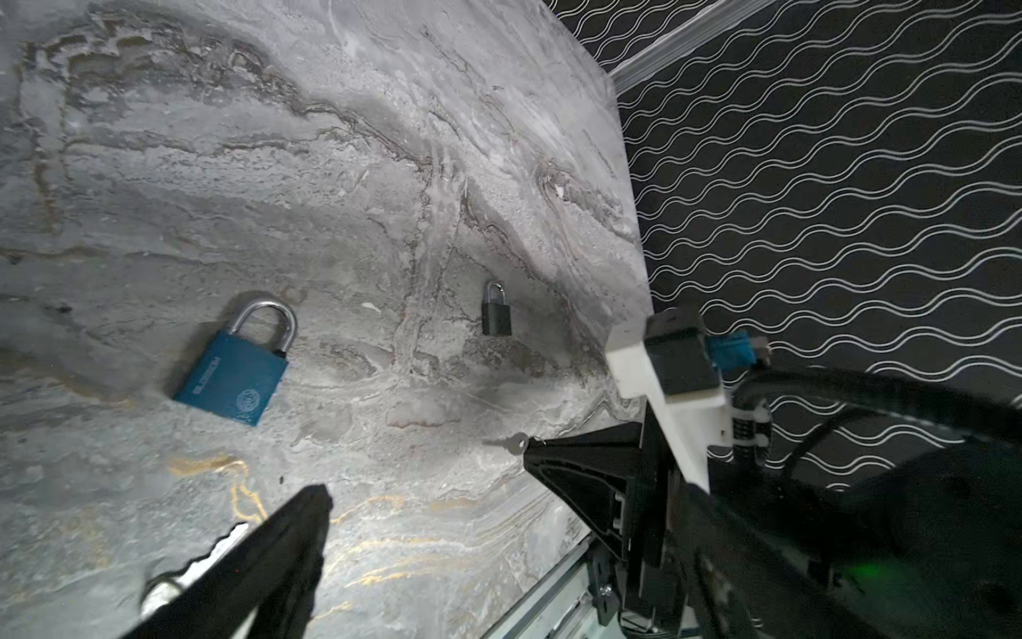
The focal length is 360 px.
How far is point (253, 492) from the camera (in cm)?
18.8
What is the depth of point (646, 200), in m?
0.763
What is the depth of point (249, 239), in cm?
20.7
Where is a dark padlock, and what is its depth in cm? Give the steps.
Location: (495, 311)
Edge pixels: (495, 280), (497, 335)
Size in pixels = √((497 − 495)² + (335 − 280)²) = 55 px
True size ≈ 5.2 cm
Depth = focal length × true size / size in pixels = 360 × 5.2 / 55 = 34.0 cm
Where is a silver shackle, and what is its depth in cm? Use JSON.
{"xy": [264, 300], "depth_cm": 20.1}
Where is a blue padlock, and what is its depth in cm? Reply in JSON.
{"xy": [232, 382], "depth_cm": 17.8}
